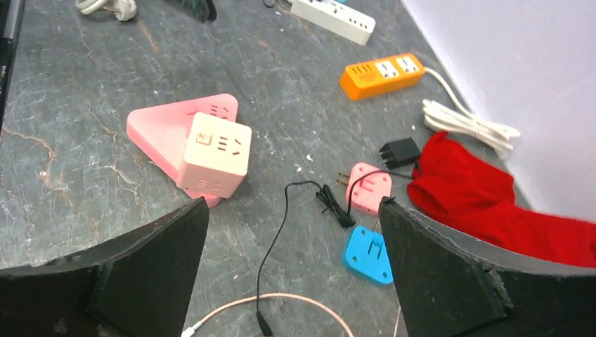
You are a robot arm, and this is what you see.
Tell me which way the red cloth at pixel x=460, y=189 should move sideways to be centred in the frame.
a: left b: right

a: left

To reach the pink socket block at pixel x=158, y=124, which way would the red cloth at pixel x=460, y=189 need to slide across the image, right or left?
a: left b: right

a: left

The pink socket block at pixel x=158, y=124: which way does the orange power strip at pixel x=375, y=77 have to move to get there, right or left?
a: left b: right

a: left

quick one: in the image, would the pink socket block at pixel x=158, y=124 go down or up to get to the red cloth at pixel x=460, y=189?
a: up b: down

b: down

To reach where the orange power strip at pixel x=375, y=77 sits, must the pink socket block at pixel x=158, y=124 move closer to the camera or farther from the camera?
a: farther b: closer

a: farther

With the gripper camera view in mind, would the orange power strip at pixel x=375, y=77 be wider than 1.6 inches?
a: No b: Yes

b: Yes

